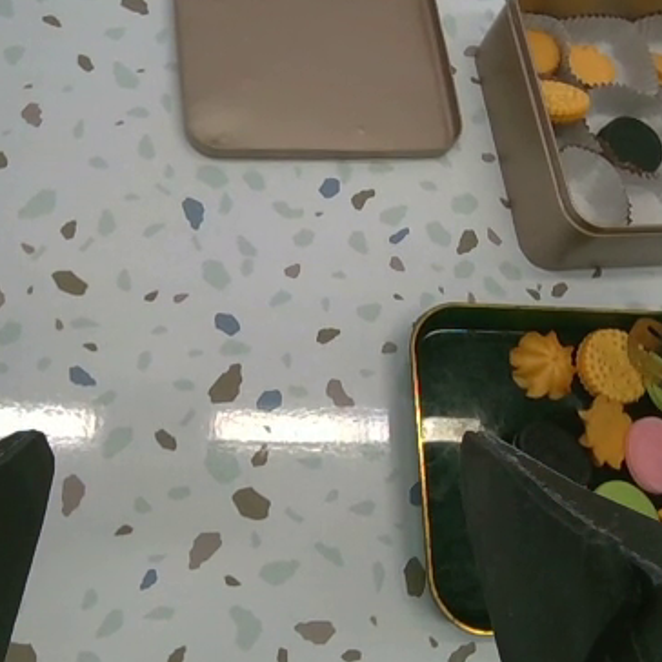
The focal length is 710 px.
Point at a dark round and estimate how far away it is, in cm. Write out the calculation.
Position in the image: (635, 142)
Opposite edges: (609, 122), (658, 165)
Size in the image = sqrt((658 - 609)^2 + (165 - 122)^2) = 65 px
Physical size: about 4.6 cm
Depth = focal length * physical size / size in the image = 710 * 4.6 / 65 = 50.2 cm
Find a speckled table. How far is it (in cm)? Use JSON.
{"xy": [62, 250], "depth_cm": 40.7}
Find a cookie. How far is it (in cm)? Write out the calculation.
Position in the image: (657, 453)
Opposite edges: (655, 417), (655, 493)
Size in the image = 493 - 417 = 76 px
Physical size: about 4.5 cm
Depth = focal length * physical size / size in the image = 710 * 4.5 / 76 = 42.0 cm
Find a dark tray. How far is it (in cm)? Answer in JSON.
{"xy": [462, 386], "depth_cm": 42.3}
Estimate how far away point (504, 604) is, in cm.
12.0
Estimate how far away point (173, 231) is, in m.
0.42
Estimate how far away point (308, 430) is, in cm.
40.0
